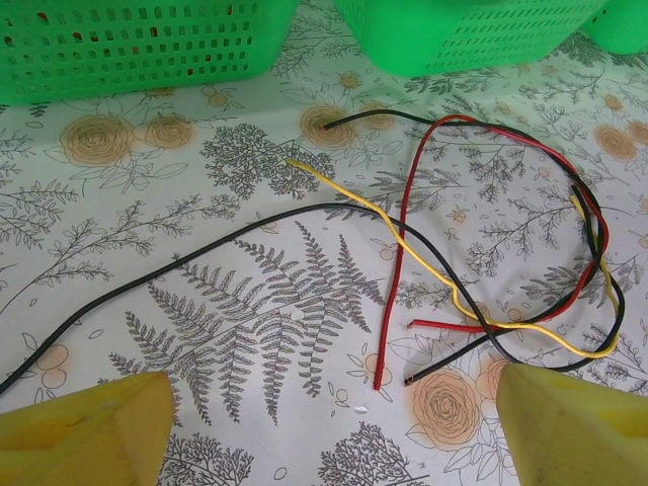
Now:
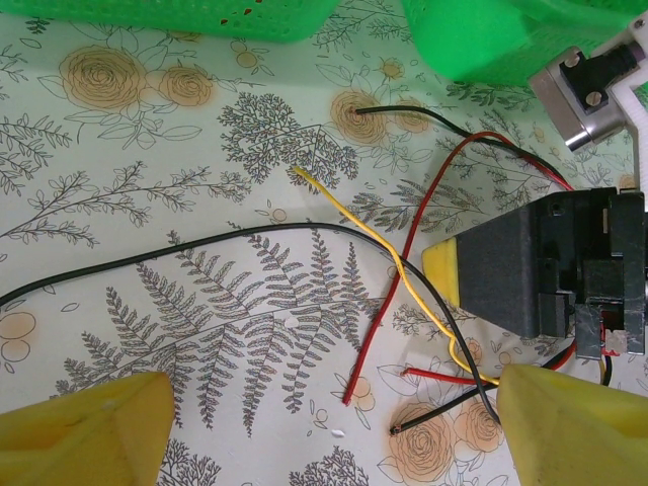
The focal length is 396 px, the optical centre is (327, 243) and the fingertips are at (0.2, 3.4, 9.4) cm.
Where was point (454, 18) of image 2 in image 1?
[390, 21]
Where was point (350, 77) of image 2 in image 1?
[313, 95]
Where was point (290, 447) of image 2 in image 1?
[316, 428]
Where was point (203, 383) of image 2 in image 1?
[224, 382]
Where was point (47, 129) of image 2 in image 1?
[56, 190]
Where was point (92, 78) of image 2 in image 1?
[88, 142]
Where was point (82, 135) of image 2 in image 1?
[86, 189]
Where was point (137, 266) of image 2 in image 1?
[148, 289]
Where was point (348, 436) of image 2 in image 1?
[372, 411]
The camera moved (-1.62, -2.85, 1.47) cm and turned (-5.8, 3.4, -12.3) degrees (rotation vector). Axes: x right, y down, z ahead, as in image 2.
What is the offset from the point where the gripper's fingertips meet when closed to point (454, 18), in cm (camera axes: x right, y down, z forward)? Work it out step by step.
Match in image 1: (390, 21)
Lens distortion: small
Without the rotation = (390, 21) rotated by (5.8, -3.4, 12.3) degrees = (422, -14)
Shift in x = 422 - 454 = -32 px
Pixels from centre = 422 - 327 = 95 px
Depth = (focal length * move right - pixels from centre * move ahead) / shift = (396 * (-1.62) - 95 * 1.47) / (-32) = (-641.52 - 139.65) / (-32) = -781.17 / (-32) = 24.4 cm
Right of the camera: about 7.9 cm
Down from the camera: about -14.0 cm
From the fingertips = (right, down, depth) - fingertips = (7.9, -14.0, 24.4) - (0.2, 3.4, 9.4) = (7.7, -17.4, 15.0) cm
Between the fingers? no
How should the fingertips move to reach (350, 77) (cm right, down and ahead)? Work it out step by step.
Match in image 1: (313, 95)
Lens distortion: small
Without the rotation = (313, 95) rotated by (5.8, -3.4, 12.3) degrees = (326, 45)
Shift in y = 45 - 77 = -32 px
Pixels from centre = 45 - 243 = -198 px
Depth = (focal length * move down - pixels from centre * move ahead) / shift = (396 * (-2.85) - (-198) * 1.47) / (-32) = (-1128.6 - (-291.06)) / (-32) = -837.54 / (-32) = 26.2 cm
Right of the camera = (x - centre x) * depth / focal length = (350 - 327) * 26.2 / 396 = 1.5 cm
Down from the camera = (y - centre y) * depth / focal length = (77 - 243) * 26.2 / 396 = -11.0 cm
From the fingertips = (right, down, depth) - fingertips = (1.5, -11.0, 26.2) - (0.2, 3.4, 9.4) = (1.3, -14.4, 16.8) cm
Between the fingers? no
